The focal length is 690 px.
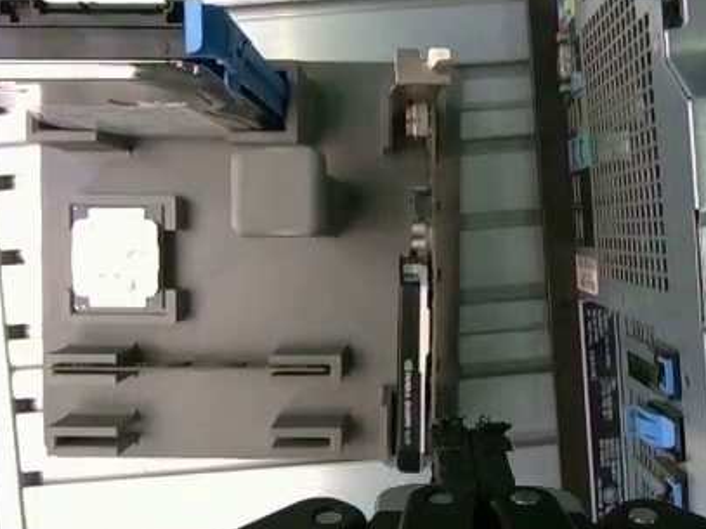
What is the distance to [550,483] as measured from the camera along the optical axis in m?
0.355

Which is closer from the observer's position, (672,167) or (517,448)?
(672,167)

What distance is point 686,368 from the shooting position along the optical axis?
0.204 meters

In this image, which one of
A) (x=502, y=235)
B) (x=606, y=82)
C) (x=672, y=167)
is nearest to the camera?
(x=672, y=167)

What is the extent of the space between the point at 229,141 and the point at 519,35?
15.9 cm

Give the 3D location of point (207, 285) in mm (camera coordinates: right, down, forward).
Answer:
(-75, 11, 367)

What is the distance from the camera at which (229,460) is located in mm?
379

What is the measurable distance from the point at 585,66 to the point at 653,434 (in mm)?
162

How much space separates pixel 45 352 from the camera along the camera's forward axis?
0.377m

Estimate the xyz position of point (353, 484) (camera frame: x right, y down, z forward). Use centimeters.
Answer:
(0.1, 11.8, 37.1)

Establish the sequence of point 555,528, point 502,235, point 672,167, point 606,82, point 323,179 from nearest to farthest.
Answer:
point 555,528
point 672,167
point 323,179
point 606,82
point 502,235

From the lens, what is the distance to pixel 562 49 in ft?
1.047

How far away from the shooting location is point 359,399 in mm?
363

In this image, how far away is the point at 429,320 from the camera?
0.282 m

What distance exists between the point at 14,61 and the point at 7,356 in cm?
21.9

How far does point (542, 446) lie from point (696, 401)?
0.171 metres

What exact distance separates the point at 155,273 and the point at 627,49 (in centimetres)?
24.4

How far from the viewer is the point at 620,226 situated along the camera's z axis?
0.858ft

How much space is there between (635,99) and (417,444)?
162 millimetres

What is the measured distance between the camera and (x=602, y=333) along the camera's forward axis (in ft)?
1.108

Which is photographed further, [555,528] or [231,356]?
[231,356]

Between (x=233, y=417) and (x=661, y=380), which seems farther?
(x=233, y=417)

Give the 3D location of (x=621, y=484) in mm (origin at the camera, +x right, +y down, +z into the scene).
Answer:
(138, 113, 339)
